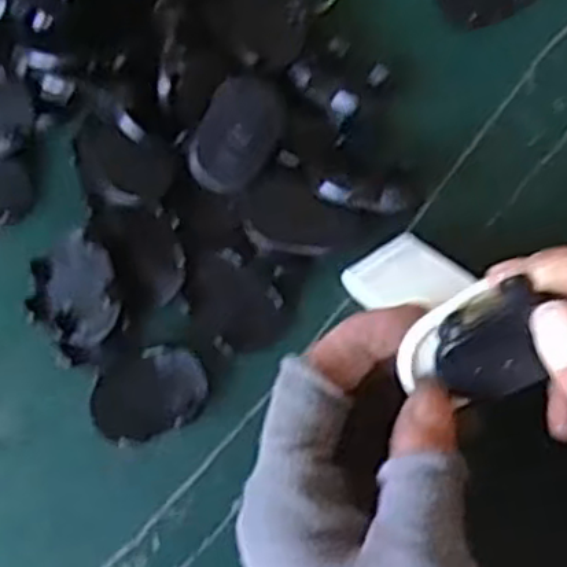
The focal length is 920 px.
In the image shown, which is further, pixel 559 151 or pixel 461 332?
pixel 559 151

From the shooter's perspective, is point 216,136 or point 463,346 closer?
point 463,346

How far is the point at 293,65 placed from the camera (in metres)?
0.350

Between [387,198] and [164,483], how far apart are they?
5.17 inches

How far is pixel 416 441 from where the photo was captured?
26.6cm

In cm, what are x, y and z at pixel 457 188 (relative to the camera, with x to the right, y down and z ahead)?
(6.6, -3.6, 34.8)

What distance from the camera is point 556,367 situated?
0.870 ft

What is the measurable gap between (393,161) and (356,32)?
58mm

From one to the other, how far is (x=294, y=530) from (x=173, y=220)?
0.455 ft

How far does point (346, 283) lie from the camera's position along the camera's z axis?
0.341m

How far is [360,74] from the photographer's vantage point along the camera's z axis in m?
0.363

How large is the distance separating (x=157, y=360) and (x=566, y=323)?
0.150 m

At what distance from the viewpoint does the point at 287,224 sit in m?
0.345

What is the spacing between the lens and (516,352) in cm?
27.0

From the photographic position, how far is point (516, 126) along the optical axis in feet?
1.175

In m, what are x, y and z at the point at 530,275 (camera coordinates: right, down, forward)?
(0.072, -0.002, 0.266)

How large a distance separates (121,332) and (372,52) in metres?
0.147

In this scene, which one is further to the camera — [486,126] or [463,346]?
[486,126]

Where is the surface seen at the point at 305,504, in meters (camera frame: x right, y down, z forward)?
(0.006, 0.061, 0.255)

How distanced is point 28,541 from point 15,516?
1.0 centimetres

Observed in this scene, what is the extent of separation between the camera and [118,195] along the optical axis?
1.144ft
